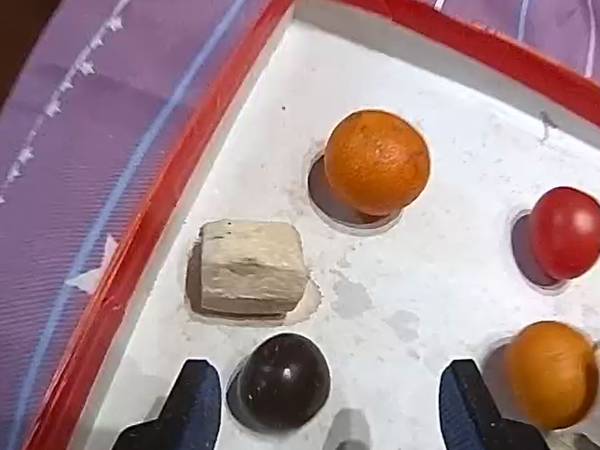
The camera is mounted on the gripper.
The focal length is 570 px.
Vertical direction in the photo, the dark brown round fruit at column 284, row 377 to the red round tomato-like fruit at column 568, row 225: up.
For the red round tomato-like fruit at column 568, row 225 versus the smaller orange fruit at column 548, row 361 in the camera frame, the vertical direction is up.
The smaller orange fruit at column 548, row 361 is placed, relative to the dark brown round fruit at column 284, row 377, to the right in this shot.
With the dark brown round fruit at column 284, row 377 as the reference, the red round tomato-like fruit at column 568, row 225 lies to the right in the picture.
